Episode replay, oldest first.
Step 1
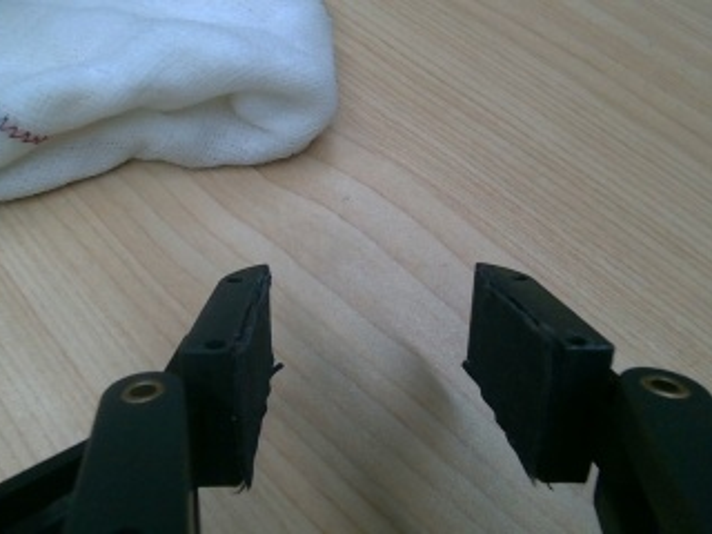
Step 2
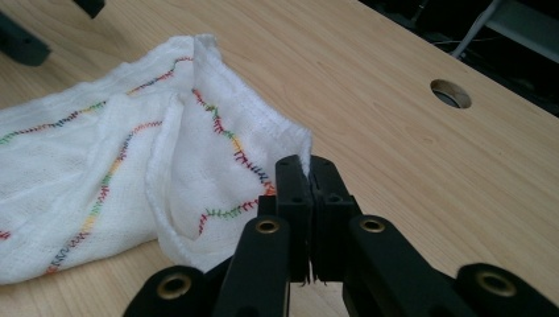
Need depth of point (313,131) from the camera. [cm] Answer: 24.8 centimeters.
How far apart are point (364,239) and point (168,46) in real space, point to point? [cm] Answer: 26.5 centimeters.
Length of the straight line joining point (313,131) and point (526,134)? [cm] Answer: 24.7 centimeters.
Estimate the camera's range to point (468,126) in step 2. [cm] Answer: 29.7 centimeters.
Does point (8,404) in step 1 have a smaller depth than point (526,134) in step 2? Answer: Yes.
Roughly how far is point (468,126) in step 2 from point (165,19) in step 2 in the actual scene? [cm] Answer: 34.0 centimeters.
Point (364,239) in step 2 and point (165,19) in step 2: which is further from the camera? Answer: Point (165,19) in step 2.
